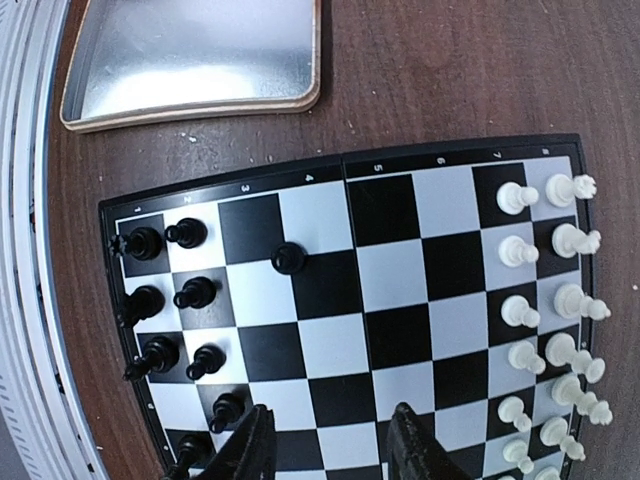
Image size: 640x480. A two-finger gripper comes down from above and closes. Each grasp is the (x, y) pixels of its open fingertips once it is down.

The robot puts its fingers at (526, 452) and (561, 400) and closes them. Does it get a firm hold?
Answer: No

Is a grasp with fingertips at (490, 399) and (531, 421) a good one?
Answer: Yes

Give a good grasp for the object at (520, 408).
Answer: [[494, 438], [528, 381]]

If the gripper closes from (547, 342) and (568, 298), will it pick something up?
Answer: No

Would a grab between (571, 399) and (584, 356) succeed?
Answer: No

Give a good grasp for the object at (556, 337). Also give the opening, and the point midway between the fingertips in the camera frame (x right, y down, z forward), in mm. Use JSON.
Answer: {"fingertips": [[543, 372], [584, 330]], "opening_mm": 34, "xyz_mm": [132, 62, 148]}

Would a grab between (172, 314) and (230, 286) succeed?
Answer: Yes

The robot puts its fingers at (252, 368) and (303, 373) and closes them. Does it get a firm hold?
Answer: No

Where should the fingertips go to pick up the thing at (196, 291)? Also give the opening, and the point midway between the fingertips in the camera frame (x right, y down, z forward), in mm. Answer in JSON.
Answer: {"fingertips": [[172, 313], [227, 275]], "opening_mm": 38, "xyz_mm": [-63, 29, 159]}

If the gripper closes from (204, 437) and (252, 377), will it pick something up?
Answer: Yes

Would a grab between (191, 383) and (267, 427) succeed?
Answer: Yes

